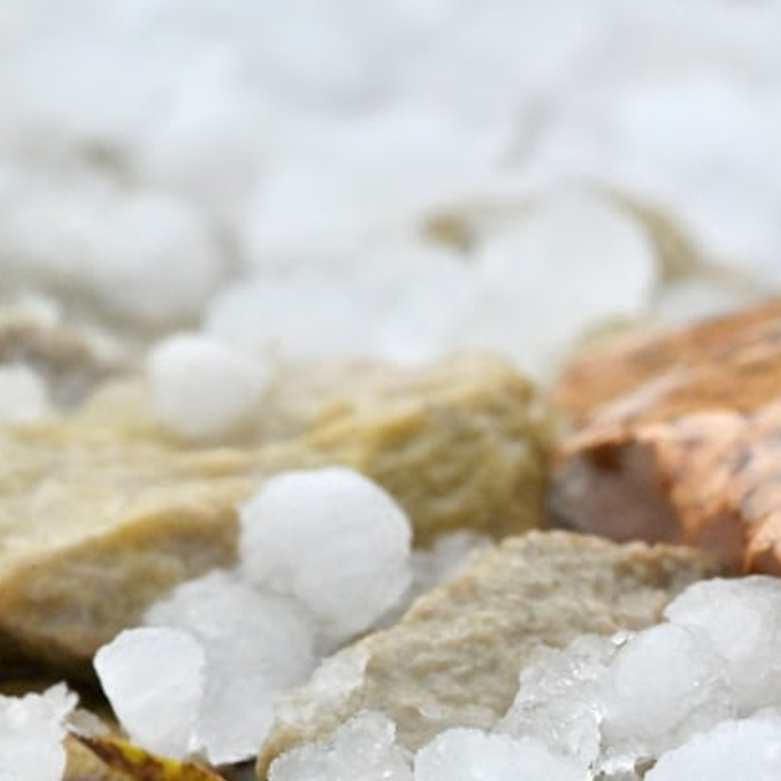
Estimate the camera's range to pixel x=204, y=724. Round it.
Approx. 13 centimetres.
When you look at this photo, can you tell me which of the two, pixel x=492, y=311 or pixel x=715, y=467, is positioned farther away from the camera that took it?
Pixel x=492, y=311.
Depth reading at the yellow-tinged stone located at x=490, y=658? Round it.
Approx. 13 centimetres.
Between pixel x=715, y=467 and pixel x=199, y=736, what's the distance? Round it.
Approx. 3 centimetres.
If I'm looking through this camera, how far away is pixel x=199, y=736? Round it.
Approx. 13 centimetres.
